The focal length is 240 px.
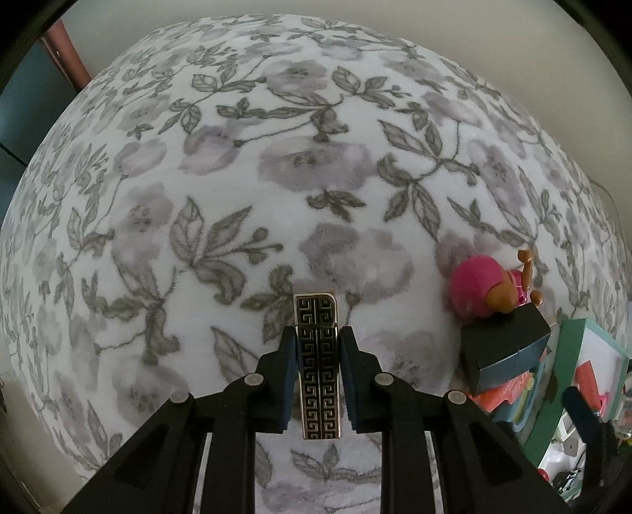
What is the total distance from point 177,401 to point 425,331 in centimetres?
13.1

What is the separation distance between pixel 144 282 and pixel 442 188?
0.216 metres

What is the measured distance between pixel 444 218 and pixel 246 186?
0.133m

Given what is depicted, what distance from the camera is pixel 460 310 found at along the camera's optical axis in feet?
0.391

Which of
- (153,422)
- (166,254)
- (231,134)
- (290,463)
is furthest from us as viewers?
(231,134)

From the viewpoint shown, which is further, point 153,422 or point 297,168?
point 297,168

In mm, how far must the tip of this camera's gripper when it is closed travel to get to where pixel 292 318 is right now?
15

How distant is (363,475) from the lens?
0.368ft

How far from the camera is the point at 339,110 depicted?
163 millimetres

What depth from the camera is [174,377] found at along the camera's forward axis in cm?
12.1

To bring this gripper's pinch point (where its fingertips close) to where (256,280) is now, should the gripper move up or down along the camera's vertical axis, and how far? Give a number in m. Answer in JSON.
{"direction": "up", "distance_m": 0.030}

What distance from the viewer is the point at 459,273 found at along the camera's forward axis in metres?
0.119

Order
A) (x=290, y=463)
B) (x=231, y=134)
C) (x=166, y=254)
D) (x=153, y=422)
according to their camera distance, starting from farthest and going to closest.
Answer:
(x=231, y=134) > (x=166, y=254) > (x=290, y=463) > (x=153, y=422)

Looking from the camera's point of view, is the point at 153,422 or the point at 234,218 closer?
the point at 153,422

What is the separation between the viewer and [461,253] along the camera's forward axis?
14.1 cm

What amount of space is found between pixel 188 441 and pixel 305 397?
0.212ft

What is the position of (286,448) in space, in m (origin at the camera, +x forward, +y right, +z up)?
(0.116, -0.017, -0.105)

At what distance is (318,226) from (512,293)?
0.389ft

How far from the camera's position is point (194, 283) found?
0.133 metres

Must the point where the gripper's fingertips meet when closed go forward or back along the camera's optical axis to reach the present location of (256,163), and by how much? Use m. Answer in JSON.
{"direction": "forward", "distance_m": 0.020}

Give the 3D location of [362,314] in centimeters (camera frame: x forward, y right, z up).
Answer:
(13.3, 2.6, -2.4)

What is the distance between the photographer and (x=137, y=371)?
120 mm

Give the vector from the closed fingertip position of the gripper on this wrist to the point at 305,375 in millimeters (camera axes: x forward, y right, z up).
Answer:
(-23, -4, -14)

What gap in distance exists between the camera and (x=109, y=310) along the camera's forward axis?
0.127 metres

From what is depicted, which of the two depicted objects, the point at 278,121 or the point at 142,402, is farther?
the point at 278,121

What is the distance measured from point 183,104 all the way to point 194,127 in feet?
0.158

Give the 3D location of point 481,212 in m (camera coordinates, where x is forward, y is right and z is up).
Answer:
(0.147, 0.124, 0.044)
